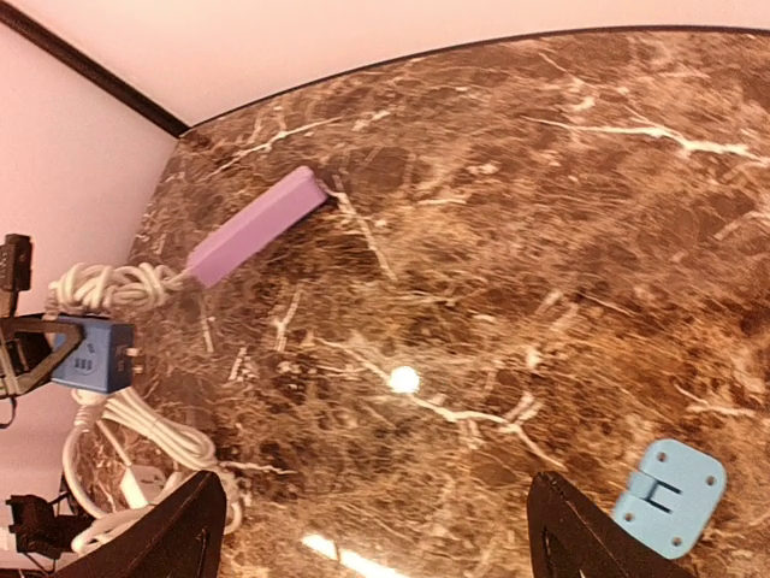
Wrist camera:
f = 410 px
In the picture, if the purple power strip at 295,195 slid a little to the left, would the sideways gap between the purple power strip at 295,195 and the small blue adapter at 100,366 widen?
=> no
Someone behind the camera has a finger on the small blue adapter at 100,366. Should I tell them to slide it left or right to reach the purple power strip at 295,195?
=> right
With a dark bar growing down from the image's top, would the purple power strip at 295,195 stay uncovered longer than the small blue adapter at 100,366?
=> no
